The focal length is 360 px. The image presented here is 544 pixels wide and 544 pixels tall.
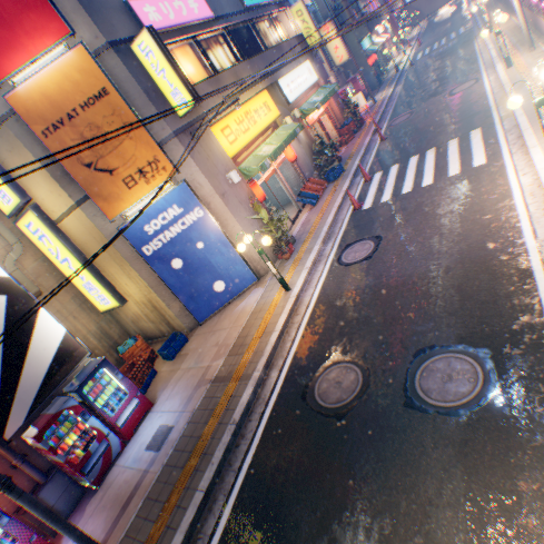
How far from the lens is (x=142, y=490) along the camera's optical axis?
7805mm

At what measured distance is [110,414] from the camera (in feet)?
31.1

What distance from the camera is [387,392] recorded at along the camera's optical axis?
656 centimetres

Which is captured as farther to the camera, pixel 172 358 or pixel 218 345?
pixel 172 358

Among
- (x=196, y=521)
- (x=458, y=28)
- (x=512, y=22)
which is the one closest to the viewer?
(x=196, y=521)

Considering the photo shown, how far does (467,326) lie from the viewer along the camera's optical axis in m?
6.70

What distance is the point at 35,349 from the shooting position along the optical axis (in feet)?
29.2

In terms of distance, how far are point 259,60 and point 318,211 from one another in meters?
8.03

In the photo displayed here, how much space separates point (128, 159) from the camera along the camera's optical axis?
10.7 meters

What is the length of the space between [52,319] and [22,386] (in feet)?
5.70

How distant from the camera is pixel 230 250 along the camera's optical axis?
40.6ft

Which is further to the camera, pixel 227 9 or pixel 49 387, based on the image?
pixel 227 9

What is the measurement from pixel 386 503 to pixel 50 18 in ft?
43.6

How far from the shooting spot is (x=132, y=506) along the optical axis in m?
7.58

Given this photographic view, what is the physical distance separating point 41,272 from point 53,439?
683 cm

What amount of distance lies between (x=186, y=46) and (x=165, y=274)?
917cm

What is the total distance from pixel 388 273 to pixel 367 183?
23.5 feet

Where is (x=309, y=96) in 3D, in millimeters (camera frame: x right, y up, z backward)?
(2197, 10383, -20670)

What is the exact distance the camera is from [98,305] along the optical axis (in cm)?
1369

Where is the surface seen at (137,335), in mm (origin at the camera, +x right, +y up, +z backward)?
(-5213, -2424, -13601)

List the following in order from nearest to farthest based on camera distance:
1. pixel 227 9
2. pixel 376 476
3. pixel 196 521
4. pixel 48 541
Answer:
pixel 376 476 < pixel 196 521 < pixel 48 541 < pixel 227 9

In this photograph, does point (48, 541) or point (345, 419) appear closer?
point (345, 419)

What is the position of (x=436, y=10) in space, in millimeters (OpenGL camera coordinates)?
(28715, 45859, -61881)
